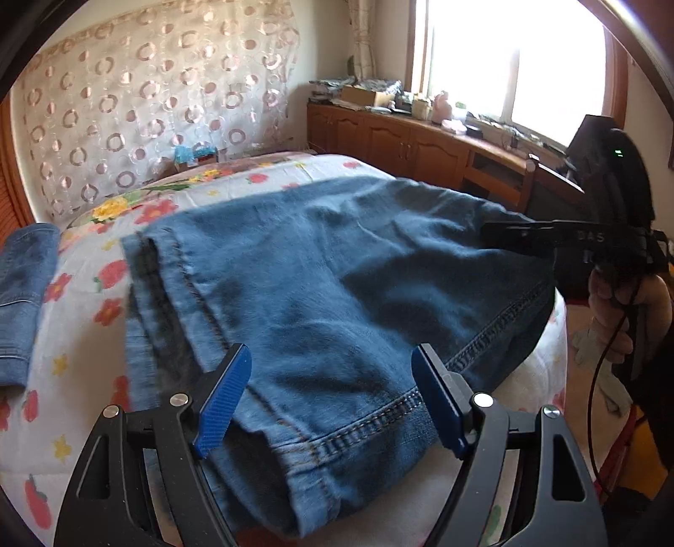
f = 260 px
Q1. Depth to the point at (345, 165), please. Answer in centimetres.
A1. about 39.9 cm

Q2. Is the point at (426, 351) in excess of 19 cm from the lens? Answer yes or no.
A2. no

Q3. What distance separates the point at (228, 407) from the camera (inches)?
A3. about 3.3 in

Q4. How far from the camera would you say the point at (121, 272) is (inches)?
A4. about 8.1 in

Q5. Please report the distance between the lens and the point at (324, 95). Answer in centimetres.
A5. about 154.6 cm

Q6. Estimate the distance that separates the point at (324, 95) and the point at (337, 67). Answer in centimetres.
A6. about 38.9 cm

